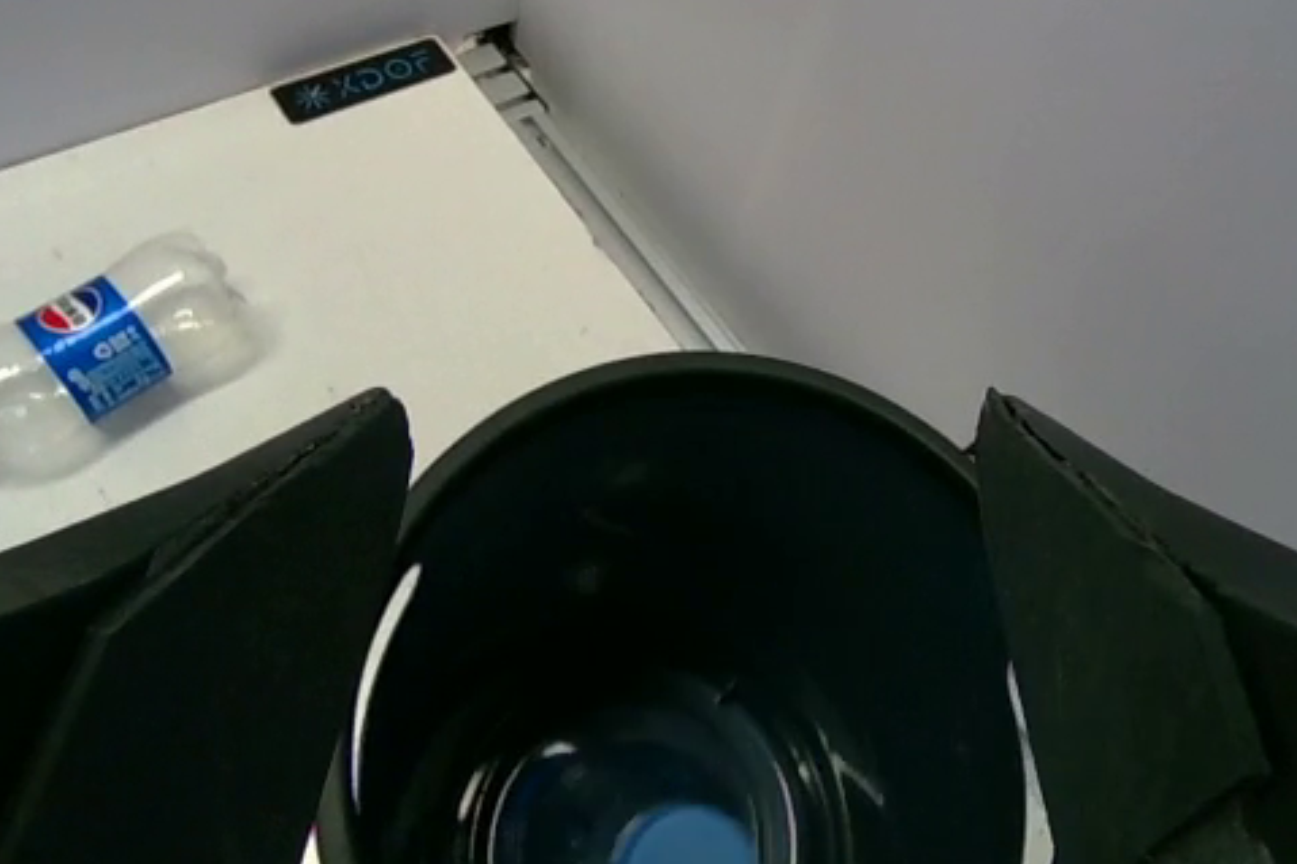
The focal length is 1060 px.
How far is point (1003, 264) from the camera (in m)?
0.454
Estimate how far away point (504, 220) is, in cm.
62.0
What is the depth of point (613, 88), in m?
0.655
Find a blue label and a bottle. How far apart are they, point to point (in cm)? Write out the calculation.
Blue label: pixel (93, 339), depth ≈ 46.8 cm
Bottle: pixel (20, 399), depth ≈ 46.2 cm
Gap across the image ≈ 3.9 cm
Depth gap = 46.8 − 46.2 = 0.6 cm
Distance = √(gap across the image² + depth gap²) = √(3.9² + 0.6²) = 3.9 cm
